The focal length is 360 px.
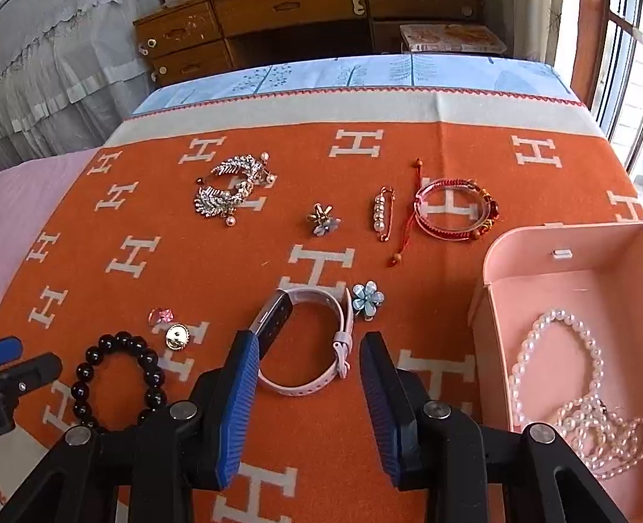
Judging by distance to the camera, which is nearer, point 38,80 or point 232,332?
point 232,332

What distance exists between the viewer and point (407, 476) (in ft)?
0.215

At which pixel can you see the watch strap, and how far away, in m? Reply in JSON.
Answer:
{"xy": [310, 351], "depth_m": 0.212}

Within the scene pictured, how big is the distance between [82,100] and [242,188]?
1.416 meters

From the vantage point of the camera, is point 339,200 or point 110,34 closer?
point 339,200

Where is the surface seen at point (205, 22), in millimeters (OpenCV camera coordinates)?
(-387, -812, 969)

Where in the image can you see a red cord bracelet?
(456, 211)

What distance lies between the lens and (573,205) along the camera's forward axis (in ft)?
0.778

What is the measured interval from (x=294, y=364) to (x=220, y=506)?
0.098 m

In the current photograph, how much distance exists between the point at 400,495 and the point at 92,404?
21.8 centimetres

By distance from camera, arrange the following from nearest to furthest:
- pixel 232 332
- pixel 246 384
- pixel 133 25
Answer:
pixel 246 384, pixel 232 332, pixel 133 25

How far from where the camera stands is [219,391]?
8.7 cm

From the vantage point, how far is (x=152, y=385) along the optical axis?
0.676 ft

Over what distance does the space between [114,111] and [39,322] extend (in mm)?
1291

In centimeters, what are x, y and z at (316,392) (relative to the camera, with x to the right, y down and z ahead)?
(-0.2, 7.5, 19.6)

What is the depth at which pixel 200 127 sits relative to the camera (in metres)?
0.408

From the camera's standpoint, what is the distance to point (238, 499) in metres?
0.163

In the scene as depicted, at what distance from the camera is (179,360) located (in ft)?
0.728

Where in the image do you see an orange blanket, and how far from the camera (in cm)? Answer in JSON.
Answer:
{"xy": [322, 439], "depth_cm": 17.9}

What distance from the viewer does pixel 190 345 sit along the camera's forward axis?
229mm
